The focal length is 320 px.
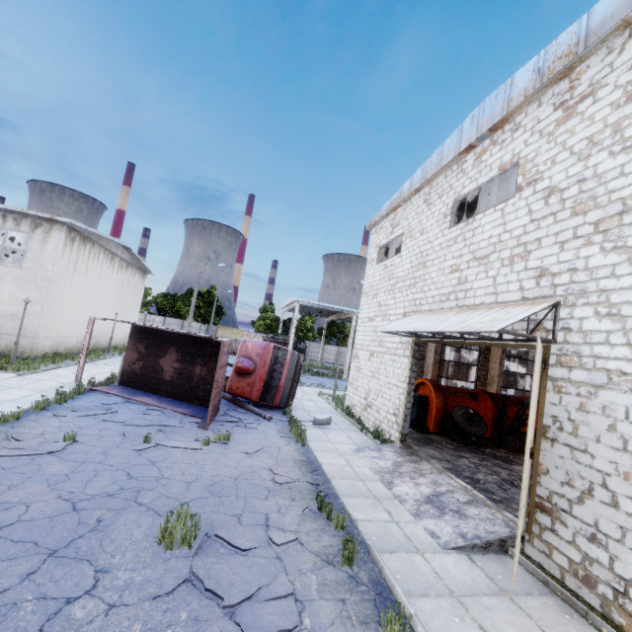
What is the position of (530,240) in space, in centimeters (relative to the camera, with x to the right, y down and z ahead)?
(536, -189, 789)

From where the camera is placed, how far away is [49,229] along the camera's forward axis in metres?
17.7

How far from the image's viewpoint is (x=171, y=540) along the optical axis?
16.3 ft

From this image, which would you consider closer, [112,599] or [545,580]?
[112,599]

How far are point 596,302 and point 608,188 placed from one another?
233 centimetres

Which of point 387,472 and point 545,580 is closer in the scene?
point 545,580

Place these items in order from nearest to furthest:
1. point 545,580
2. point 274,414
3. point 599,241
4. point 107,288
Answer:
point 545,580 → point 599,241 → point 274,414 → point 107,288

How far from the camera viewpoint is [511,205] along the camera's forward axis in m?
8.73

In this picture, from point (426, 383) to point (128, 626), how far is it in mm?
14348

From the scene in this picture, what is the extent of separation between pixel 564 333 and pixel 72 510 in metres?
10.0

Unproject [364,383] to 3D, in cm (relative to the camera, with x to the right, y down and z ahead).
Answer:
(250, 346, 1616)

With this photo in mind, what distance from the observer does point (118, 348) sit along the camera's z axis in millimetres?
26766

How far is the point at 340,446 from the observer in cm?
1159

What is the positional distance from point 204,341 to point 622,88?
14.5 metres

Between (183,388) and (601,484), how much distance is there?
13.6m

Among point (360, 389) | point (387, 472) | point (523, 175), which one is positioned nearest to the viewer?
point (523, 175)

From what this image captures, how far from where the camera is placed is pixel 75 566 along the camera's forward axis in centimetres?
436

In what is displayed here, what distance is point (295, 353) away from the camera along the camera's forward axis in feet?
53.5

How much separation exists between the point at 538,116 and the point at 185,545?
40.8 feet

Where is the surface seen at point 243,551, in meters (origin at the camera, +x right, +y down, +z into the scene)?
(-1.19, 3.87, 5.20)

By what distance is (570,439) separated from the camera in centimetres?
615

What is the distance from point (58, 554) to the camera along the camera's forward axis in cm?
452

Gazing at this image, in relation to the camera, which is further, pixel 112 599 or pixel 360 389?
pixel 360 389
